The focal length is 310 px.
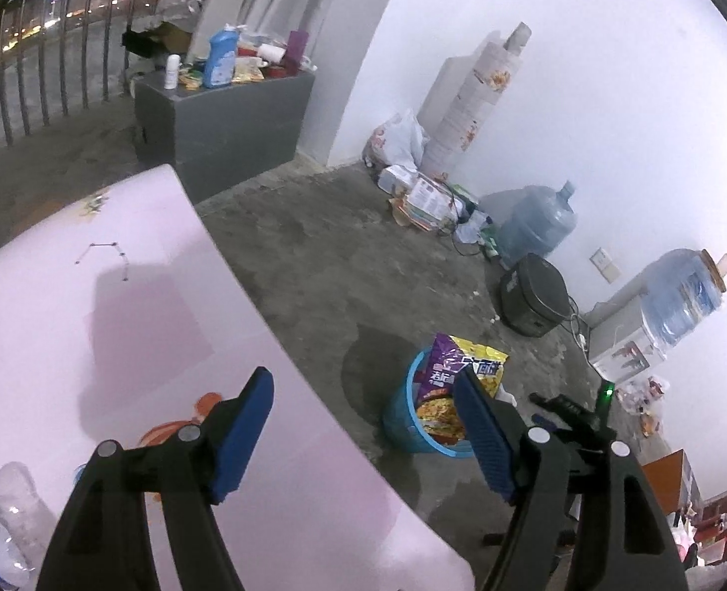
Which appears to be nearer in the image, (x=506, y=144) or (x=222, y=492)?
(x=222, y=492)

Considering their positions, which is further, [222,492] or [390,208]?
[390,208]

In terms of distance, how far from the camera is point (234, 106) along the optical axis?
710mm

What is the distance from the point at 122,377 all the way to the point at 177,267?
111mm

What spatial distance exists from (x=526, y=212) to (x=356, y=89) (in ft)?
2.79

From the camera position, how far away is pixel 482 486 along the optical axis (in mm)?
691

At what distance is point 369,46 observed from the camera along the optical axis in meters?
0.81

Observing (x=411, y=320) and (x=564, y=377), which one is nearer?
(x=411, y=320)

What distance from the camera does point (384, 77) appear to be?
98.8 centimetres

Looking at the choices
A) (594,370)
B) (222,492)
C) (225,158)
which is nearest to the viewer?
(222,492)

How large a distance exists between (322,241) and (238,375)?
2.632 feet

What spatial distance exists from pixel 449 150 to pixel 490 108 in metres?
0.28

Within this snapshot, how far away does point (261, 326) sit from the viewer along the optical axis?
0.24m

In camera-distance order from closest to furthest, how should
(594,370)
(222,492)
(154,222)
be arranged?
(222,492) → (154,222) → (594,370)

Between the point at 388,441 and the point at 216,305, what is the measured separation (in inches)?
23.73

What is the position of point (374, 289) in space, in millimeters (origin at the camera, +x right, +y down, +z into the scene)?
(33, -18, 942)

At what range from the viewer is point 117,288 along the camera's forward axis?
204mm

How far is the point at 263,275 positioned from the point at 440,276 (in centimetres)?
61.4

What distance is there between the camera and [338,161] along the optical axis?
1.25m

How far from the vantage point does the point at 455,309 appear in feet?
3.34

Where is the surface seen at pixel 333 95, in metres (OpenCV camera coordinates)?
(-0.112, -0.767, 0.991)

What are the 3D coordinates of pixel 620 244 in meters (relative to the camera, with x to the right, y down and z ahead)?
(1.181, -0.238, 1.023)

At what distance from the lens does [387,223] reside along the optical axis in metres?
1.14
